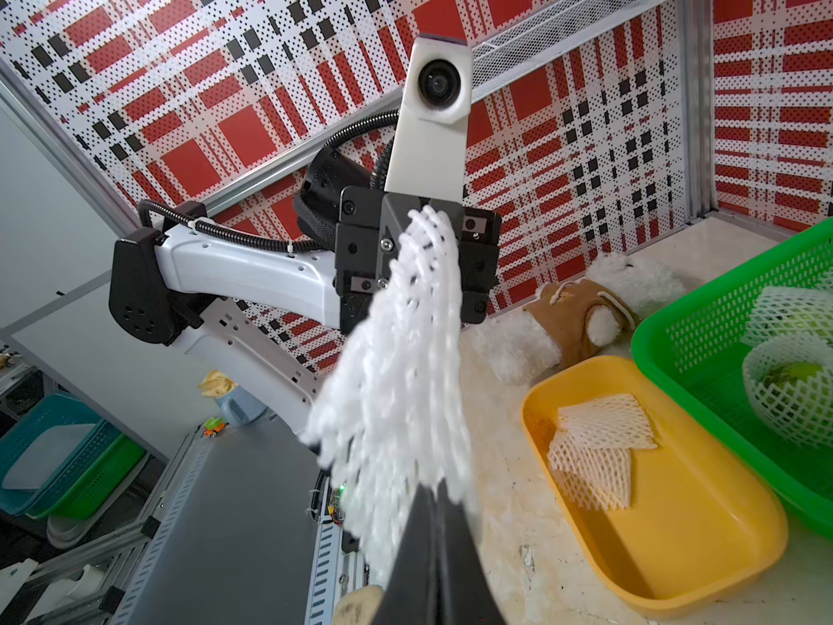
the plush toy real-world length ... 11.7 in
